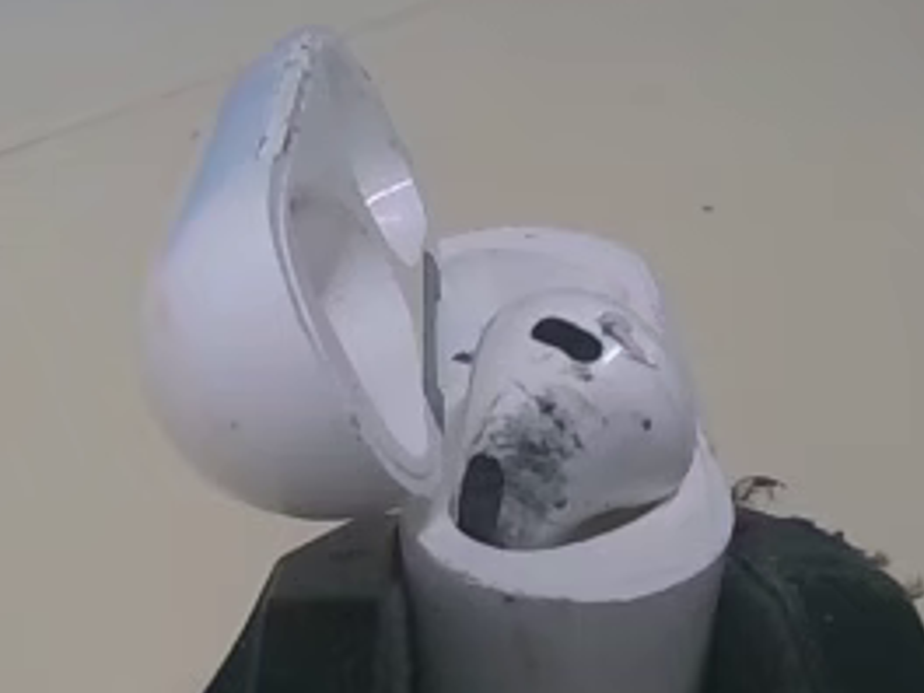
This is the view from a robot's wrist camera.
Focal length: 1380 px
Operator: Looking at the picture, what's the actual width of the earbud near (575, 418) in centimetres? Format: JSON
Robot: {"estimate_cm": 1.4}
